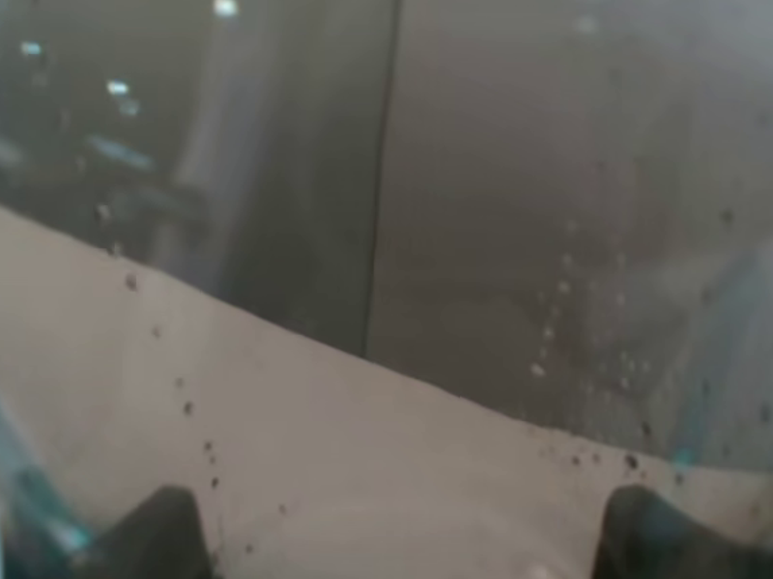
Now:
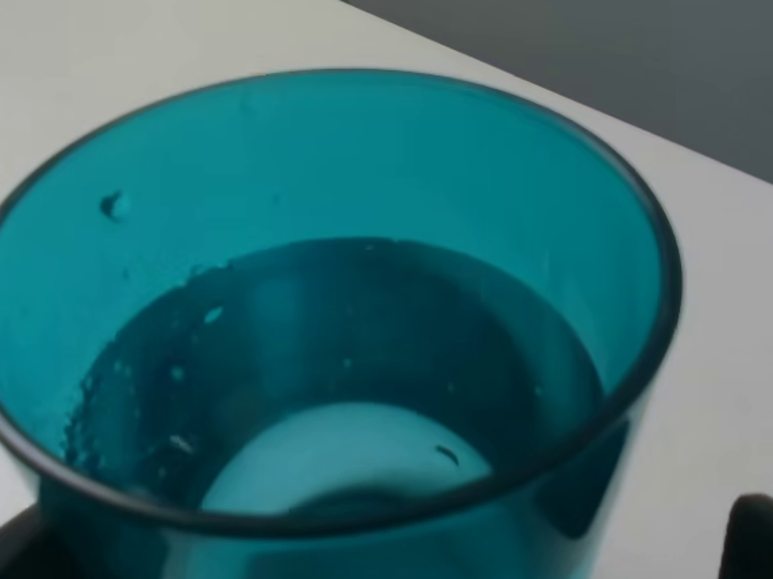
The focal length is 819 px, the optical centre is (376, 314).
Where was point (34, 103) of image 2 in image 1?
out of view
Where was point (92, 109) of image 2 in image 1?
out of view
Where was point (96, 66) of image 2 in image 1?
out of view
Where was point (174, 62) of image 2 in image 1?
out of view
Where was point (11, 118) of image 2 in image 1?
out of view
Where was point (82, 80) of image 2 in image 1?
out of view
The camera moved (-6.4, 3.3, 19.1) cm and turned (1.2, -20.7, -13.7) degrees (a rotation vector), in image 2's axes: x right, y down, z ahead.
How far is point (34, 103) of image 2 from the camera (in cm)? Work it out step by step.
Match in image 1: out of view, so can't triangulate
Estimated depth ≈ 31.0 cm
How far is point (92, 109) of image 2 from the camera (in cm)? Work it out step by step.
Match in image 1: out of view, so can't triangulate
Estimated depth ≈ 30.5 cm
